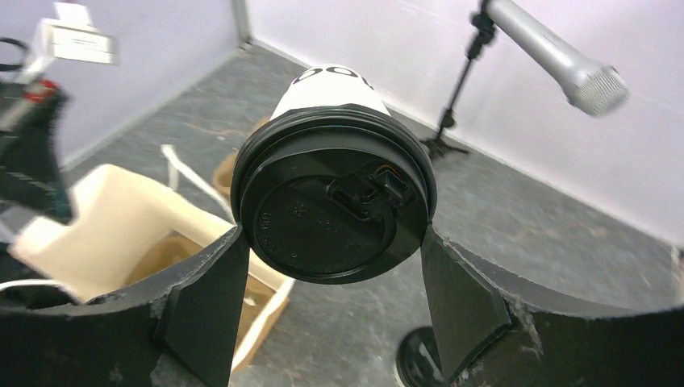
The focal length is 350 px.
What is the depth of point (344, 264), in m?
0.15
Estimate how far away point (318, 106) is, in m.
0.12
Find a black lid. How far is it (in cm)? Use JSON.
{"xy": [333, 201], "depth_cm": 12.7}
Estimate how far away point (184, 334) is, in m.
0.08
